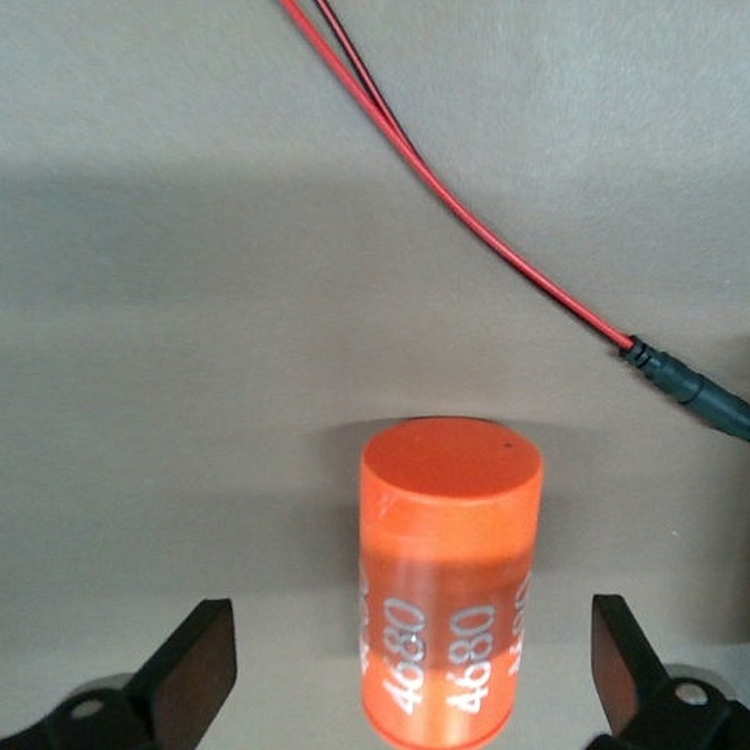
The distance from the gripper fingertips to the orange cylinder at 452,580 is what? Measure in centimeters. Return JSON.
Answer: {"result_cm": 2.9}
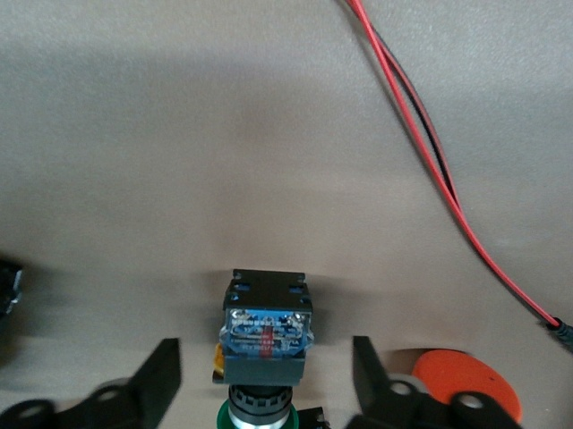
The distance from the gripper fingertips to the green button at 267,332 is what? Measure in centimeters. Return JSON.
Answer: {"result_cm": 3.6}
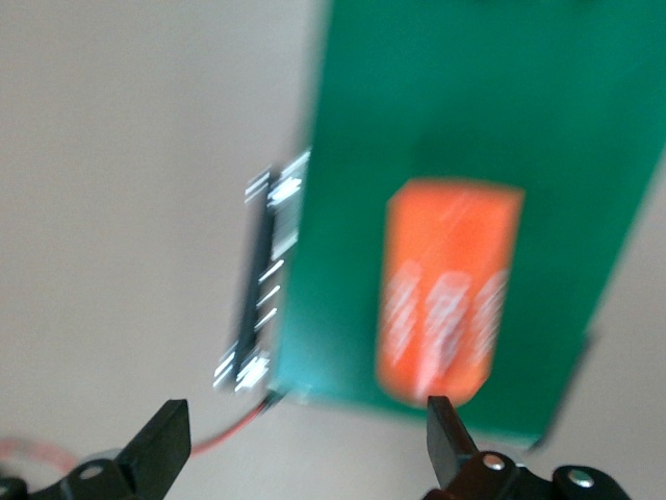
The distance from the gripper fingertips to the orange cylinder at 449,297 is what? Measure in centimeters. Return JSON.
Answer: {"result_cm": 7.3}
